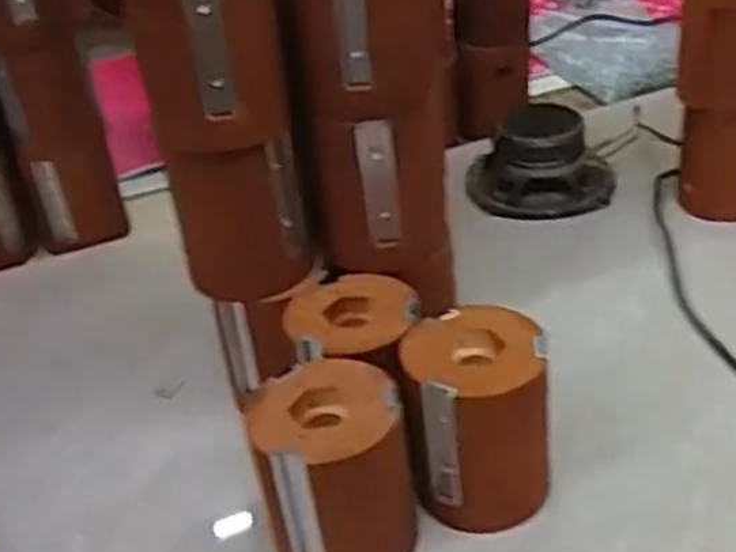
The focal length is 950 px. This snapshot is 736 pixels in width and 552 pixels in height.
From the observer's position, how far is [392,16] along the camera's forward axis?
51.2cm

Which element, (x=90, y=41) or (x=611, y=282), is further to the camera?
(x=90, y=41)

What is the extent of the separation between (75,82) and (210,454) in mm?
369

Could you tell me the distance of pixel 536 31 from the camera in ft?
3.721

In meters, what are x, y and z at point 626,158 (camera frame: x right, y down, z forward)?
(0.239, -0.109, 0.873)

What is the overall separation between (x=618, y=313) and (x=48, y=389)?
41.6 cm

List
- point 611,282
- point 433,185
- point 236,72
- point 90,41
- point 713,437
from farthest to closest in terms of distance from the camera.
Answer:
point 90,41 → point 611,282 → point 433,185 → point 713,437 → point 236,72

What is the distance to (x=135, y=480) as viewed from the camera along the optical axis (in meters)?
0.603

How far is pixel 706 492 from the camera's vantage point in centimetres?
52.3

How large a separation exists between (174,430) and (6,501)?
111mm

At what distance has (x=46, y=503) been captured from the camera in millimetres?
589

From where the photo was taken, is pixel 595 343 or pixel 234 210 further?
pixel 595 343

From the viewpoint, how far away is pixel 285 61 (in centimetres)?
52.7

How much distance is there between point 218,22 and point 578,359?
0.318 m

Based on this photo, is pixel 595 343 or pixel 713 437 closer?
pixel 713 437

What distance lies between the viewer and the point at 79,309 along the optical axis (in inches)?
30.53

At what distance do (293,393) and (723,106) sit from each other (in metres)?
0.434

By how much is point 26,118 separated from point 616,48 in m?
0.642

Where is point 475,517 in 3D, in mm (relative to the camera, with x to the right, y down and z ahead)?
(60, 134, 527)

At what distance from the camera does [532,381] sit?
1.618 ft

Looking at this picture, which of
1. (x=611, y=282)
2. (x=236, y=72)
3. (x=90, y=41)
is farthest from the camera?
(x=90, y=41)

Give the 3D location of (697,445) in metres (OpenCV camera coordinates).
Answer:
(0.192, 0.099, 0.552)

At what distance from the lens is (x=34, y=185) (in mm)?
825
